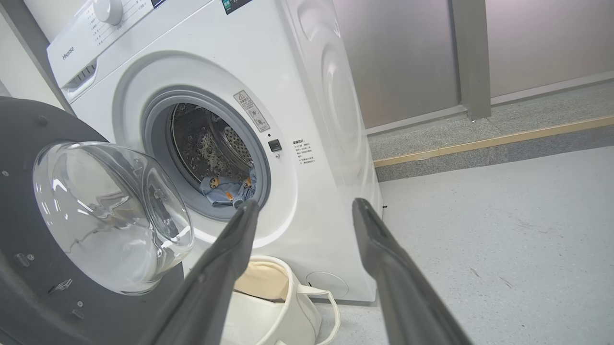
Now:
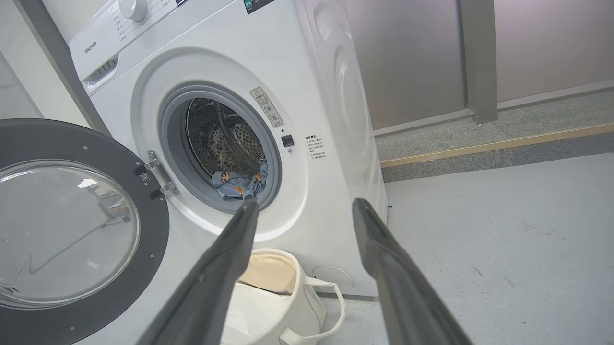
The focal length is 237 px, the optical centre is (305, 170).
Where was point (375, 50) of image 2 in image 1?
[366, 47]
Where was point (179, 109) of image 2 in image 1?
[162, 115]
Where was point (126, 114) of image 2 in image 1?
[108, 121]
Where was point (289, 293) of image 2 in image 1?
[283, 300]
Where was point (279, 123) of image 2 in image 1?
[266, 127]
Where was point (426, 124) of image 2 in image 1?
[419, 122]
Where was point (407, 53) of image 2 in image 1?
[398, 51]
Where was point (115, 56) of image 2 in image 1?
[93, 61]
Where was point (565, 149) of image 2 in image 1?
[559, 144]
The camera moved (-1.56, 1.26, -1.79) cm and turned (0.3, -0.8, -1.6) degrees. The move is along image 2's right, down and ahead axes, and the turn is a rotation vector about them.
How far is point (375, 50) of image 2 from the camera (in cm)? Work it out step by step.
Match in image 1: (366, 47)
Lens distortion: small
Without the rotation = (366, 47) rotated by (-0.3, 0.8, 1.6) degrees = (373, 50)
Disparity in x = 373 - 375 = -2 px, too small to triangulate
Depth by eye ≈ 116.9 cm
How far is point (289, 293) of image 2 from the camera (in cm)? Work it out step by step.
Match in image 1: (283, 300)
Lens distortion: small
Without the rotation = (283, 300) rotated by (-0.3, 0.8, 1.6) degrees = (283, 301)
Disparity in y = 301 - 293 = 8 px, too small to triangulate
Depth by eye ≈ 62.1 cm
